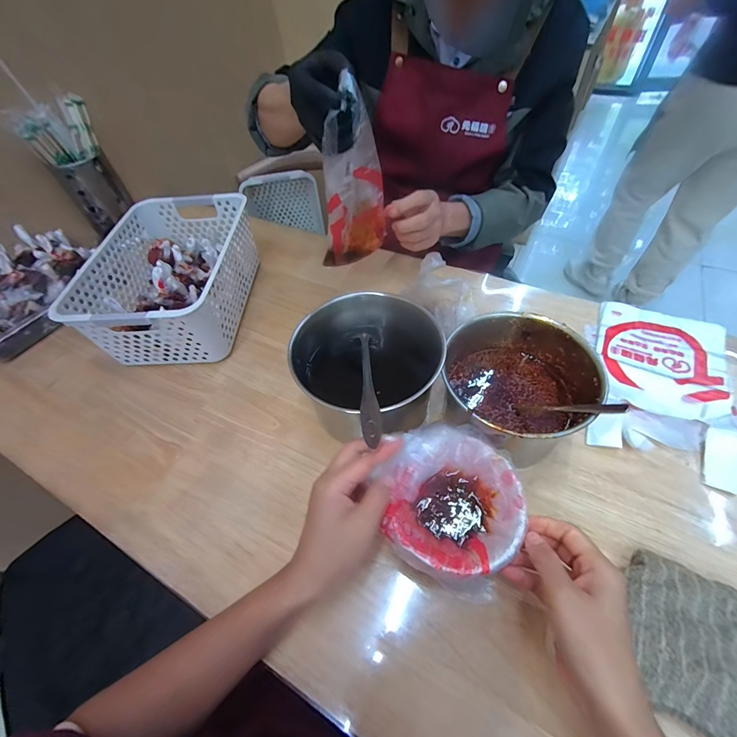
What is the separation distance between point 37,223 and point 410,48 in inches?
32.73

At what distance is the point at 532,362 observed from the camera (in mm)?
431

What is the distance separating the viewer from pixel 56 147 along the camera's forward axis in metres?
0.585

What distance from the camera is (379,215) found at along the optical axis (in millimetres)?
481

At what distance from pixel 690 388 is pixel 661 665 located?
0.312m

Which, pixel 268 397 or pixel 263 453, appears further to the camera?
pixel 268 397

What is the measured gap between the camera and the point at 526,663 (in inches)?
11.73

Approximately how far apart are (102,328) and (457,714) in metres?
0.558

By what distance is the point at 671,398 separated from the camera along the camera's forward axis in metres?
0.425

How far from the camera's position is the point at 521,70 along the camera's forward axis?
1.951 feet

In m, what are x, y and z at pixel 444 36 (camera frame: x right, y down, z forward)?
(0.131, -0.577, 0.599)

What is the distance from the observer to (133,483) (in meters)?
0.419

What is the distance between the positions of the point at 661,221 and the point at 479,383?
4.318 ft

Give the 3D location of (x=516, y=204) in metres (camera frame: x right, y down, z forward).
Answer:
(0.289, -0.321, 0.672)

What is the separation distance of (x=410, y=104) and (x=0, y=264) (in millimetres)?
724

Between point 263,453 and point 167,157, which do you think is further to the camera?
point 167,157

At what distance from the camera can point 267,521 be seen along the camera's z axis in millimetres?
385

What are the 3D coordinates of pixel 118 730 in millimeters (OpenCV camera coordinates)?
(-176, 254, 242)

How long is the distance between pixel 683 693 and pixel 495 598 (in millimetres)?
138

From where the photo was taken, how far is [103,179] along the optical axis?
2.091 feet

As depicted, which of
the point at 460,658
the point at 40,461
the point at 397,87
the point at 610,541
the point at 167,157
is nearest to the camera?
the point at 460,658

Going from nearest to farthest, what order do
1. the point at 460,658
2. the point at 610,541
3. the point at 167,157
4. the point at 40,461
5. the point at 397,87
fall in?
the point at 460,658, the point at 610,541, the point at 40,461, the point at 397,87, the point at 167,157

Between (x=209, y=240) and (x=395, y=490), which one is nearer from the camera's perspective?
(x=395, y=490)
